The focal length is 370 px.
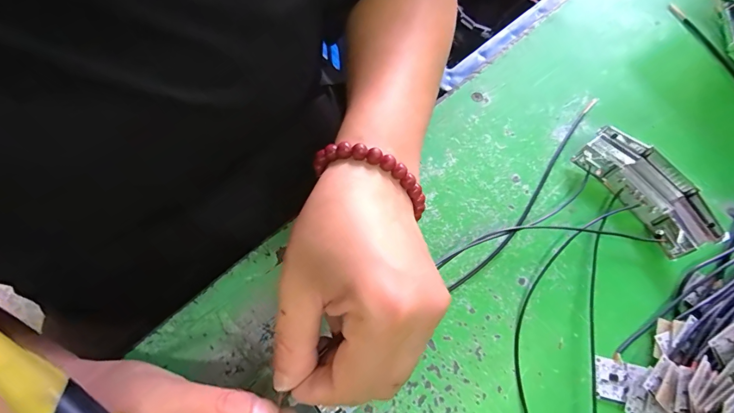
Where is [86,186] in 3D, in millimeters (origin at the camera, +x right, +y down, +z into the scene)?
(-202, -14, 267)

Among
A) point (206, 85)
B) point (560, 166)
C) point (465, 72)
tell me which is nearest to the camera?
point (206, 85)

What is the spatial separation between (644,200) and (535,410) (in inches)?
6.42

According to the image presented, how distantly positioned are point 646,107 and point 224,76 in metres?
0.334

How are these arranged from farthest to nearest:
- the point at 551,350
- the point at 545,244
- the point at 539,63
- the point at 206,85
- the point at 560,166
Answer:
the point at 539,63 > the point at 560,166 > the point at 545,244 > the point at 551,350 > the point at 206,85

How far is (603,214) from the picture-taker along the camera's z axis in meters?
0.263

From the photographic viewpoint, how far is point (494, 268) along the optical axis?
9.89 inches

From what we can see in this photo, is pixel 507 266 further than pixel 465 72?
No

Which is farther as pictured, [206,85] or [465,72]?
[465,72]

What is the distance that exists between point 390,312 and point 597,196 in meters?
0.217

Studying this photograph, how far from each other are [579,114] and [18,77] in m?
0.401

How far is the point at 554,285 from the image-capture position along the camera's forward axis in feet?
0.814

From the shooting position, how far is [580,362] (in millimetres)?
230

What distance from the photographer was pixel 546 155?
28.5 centimetres

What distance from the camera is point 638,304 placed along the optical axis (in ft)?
0.804

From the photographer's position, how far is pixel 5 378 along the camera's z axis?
0.431ft

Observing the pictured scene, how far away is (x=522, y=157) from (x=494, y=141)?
0.080 feet

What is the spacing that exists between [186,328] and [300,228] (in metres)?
0.135

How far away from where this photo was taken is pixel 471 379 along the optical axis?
0.742 feet

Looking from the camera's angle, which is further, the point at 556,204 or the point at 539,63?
the point at 539,63

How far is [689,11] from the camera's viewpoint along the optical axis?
34.0 centimetres

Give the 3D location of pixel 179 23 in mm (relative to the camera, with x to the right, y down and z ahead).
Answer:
(-77, -75, 153)

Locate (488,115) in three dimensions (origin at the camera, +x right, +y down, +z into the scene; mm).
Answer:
(99, -74, 300)
